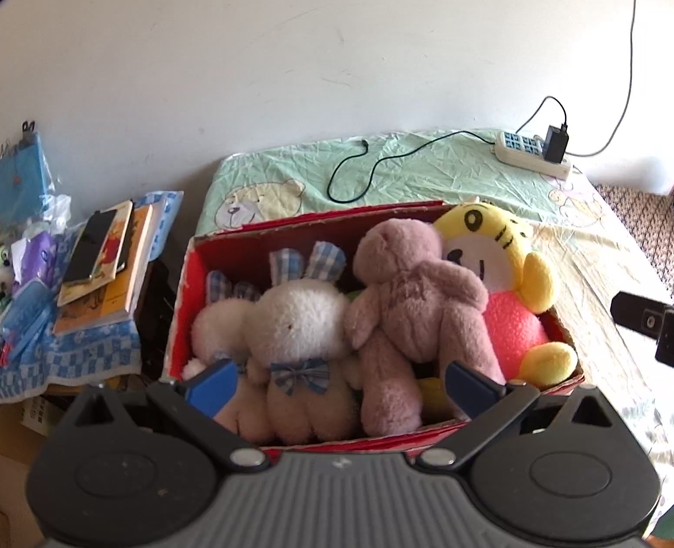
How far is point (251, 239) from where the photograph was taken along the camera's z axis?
286mm

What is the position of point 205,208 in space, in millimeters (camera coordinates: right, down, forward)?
(-226, -114, 523)

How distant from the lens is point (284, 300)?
0.677 feet

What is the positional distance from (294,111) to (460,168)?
0.334 meters

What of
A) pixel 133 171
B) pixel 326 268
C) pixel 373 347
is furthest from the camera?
pixel 133 171

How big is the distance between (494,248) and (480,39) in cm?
53.8

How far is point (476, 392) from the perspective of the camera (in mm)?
104

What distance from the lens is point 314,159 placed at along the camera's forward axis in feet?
1.926

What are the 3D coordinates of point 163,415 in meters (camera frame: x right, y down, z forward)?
(-0.047, 0.038, 0.073)

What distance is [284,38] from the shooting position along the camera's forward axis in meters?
0.463

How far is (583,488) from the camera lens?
3.8 cm

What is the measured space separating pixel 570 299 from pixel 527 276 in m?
0.225

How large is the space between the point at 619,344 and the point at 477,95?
1.814 feet

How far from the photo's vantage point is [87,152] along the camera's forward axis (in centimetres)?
53.5

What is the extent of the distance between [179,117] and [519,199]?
65.5 centimetres

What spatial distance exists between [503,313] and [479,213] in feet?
0.268

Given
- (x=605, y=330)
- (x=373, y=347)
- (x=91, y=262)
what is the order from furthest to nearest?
(x=91, y=262) → (x=605, y=330) → (x=373, y=347)

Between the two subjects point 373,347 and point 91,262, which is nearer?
point 373,347

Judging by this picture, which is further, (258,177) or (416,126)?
(416,126)

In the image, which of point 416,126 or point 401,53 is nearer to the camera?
point 401,53

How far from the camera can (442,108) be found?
0.600 meters

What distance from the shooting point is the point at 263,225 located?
0.285 meters

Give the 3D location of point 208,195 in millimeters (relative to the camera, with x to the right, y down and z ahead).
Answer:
(-233, -143, 547)
